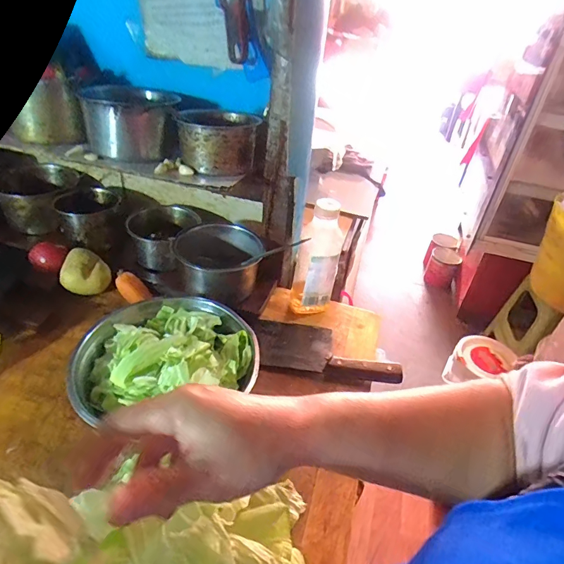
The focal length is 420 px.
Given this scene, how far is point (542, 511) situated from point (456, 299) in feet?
7.071

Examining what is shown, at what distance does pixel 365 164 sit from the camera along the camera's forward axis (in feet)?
3.867

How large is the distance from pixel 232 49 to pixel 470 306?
165.9cm

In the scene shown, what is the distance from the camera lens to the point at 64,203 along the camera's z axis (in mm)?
810

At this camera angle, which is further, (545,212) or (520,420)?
(545,212)

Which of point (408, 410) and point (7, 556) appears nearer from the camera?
point (7, 556)

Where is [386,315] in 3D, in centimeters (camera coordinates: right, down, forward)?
(48.4, 15.7, 194.5)

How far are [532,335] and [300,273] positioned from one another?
1267 mm

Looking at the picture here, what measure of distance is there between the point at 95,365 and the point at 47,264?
0.796 ft

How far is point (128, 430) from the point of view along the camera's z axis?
0.249 metres

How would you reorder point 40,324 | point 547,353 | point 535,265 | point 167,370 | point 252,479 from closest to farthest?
point 252,479
point 167,370
point 40,324
point 547,353
point 535,265

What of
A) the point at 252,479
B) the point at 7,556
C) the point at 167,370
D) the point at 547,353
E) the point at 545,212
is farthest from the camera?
the point at 545,212

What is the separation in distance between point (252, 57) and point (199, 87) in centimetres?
16.0

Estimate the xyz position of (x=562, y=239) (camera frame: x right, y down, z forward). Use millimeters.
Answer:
(927, -141, 1381)

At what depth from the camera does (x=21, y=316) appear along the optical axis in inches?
25.92

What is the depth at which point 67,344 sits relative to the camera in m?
0.632

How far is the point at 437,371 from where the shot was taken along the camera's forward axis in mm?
1876

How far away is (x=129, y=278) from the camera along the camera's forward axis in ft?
2.337

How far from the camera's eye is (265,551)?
393mm

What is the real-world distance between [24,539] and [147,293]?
1.805 feet

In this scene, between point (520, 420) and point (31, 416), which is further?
point (31, 416)

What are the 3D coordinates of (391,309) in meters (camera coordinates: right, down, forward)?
(0.513, 0.129, 1.952)

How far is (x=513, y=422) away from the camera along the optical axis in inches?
12.50
